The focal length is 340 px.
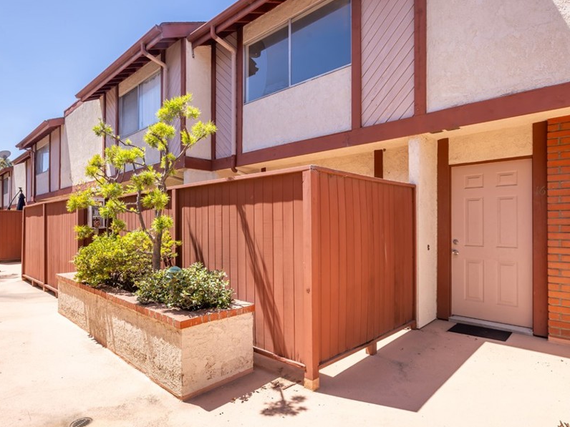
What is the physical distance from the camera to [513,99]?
4478mm

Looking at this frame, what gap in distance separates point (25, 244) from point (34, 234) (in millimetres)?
1075

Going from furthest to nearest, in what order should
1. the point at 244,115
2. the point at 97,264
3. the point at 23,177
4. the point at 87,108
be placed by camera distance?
1. the point at 23,177
2. the point at 87,108
3. the point at 244,115
4. the point at 97,264

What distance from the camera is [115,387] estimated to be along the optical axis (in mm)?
3414

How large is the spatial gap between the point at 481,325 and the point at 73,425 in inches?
221

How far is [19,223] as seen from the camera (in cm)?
1490

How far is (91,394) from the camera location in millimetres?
3258

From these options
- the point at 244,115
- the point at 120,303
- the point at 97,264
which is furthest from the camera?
the point at 244,115

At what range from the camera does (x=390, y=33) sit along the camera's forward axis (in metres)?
5.58

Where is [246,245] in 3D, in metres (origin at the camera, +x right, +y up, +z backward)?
(-0.48, -0.40, -4.12)

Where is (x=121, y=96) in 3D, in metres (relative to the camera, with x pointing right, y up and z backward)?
(-5.14, 3.67, -10.34)

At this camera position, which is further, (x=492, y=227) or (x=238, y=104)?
(x=238, y=104)

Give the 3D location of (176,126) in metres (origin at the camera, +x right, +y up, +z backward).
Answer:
(-2.67, 2.11, -8.12)

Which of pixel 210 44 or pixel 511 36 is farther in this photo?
pixel 210 44

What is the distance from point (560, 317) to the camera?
472 cm

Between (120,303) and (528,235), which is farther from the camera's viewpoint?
(528,235)

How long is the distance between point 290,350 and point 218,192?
221 centimetres

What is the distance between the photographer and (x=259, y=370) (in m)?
3.86

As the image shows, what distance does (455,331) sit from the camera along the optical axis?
5.19 metres

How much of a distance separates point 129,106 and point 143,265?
23.1ft

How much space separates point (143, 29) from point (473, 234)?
8.54 metres

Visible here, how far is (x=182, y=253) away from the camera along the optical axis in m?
5.23

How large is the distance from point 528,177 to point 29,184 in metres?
22.0
